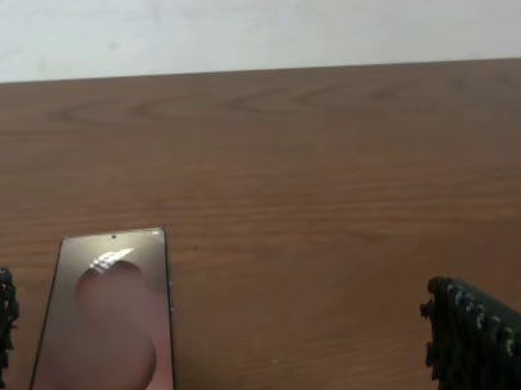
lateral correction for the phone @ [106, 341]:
left
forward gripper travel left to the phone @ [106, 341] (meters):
0.116
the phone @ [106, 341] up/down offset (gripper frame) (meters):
down: 0.151
